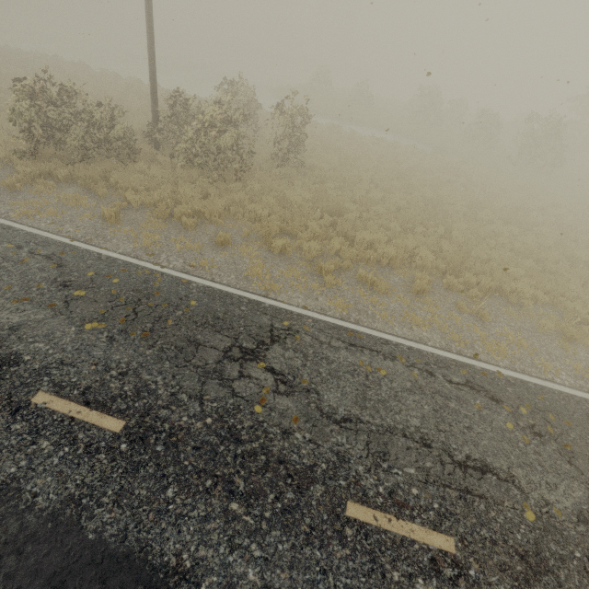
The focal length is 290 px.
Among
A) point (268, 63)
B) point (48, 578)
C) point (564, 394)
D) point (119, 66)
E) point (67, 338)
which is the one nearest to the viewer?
point (48, 578)

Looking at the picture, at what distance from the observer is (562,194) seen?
18.0m

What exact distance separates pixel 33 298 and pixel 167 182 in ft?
22.0

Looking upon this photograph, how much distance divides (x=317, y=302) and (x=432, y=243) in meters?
5.33

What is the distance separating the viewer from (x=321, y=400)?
5285 millimetres

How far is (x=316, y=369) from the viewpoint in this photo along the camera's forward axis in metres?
5.79

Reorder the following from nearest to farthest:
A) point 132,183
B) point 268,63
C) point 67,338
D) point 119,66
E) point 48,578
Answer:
point 48,578
point 67,338
point 132,183
point 119,66
point 268,63

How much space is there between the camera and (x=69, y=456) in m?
4.07

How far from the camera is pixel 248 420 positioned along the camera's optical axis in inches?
190

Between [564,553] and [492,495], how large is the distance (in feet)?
3.23

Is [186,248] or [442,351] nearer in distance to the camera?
[442,351]

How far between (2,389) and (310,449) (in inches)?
193

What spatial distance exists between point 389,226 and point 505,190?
364 inches

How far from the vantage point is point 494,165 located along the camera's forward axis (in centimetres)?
2011

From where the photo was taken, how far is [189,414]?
4734 millimetres

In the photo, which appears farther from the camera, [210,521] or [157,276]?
[157,276]

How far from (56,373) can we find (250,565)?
418 centimetres

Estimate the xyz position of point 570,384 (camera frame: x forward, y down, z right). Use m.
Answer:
(6.79, 2.07, 6.35)

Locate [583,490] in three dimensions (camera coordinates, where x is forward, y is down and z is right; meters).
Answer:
(4.81, 3.21, 4.73)

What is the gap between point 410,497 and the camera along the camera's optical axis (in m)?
4.34

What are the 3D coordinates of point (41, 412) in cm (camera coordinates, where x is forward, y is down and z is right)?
(442, 178, -379)

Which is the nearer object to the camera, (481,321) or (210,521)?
(210,521)

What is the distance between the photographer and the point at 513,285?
345 inches
